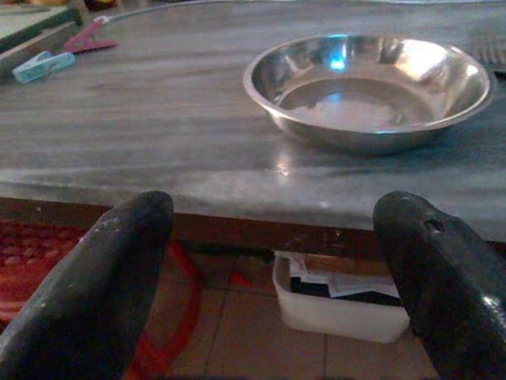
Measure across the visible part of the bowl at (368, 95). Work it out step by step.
Physical span: about 13.2 cm
Endpoints: (245, 88), (489, 102)
Apparent span = sqrt((489 - 245)^2 + (102 - 88)^2) = 244 px
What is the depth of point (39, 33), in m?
0.385
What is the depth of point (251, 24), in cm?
38.7
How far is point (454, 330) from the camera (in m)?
0.064
